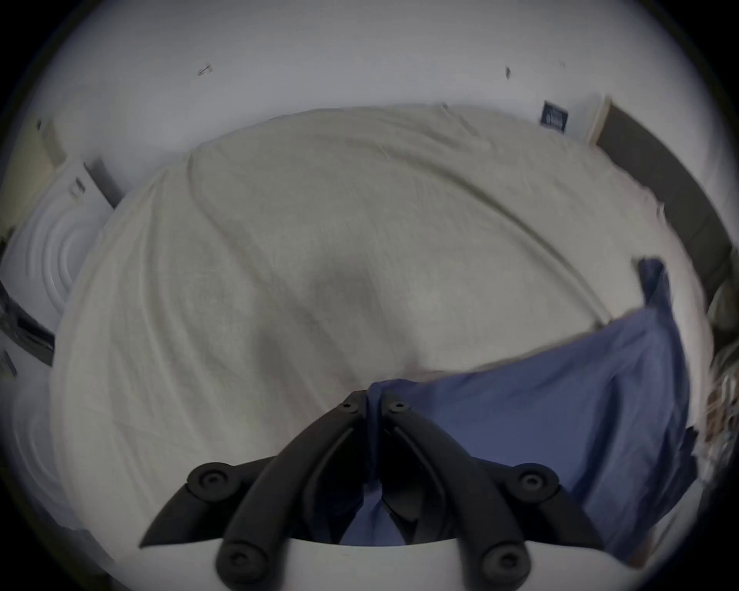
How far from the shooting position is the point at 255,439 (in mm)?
112

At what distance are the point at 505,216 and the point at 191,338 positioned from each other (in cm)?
32.5

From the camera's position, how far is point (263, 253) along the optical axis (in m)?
0.18

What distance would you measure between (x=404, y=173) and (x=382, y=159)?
1.82 inches

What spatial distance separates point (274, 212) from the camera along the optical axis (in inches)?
8.42

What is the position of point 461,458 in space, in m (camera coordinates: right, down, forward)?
(0.029, 0.051, 0.053)

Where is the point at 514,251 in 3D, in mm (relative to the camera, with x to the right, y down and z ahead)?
(135, -42, 174)

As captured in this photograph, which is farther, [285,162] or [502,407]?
[285,162]

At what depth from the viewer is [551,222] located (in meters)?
0.20

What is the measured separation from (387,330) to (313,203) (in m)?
0.16

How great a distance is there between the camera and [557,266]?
0.17 m

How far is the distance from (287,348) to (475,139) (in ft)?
1.48

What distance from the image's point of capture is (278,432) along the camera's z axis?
0.379ft

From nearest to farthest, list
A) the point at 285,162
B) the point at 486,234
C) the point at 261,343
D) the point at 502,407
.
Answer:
the point at 502,407
the point at 261,343
the point at 486,234
the point at 285,162

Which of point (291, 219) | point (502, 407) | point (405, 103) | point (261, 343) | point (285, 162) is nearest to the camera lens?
point (502, 407)

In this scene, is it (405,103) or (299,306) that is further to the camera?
(405,103)

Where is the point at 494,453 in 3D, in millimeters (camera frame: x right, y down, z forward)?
(83, 105, 106)

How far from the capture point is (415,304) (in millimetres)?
155

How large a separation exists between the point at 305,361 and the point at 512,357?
0.479 feet

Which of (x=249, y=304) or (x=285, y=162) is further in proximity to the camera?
(x=285, y=162)

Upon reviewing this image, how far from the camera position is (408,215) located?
19.8 centimetres

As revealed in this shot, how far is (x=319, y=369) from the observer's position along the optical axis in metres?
0.14

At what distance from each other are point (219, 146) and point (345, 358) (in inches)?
26.37
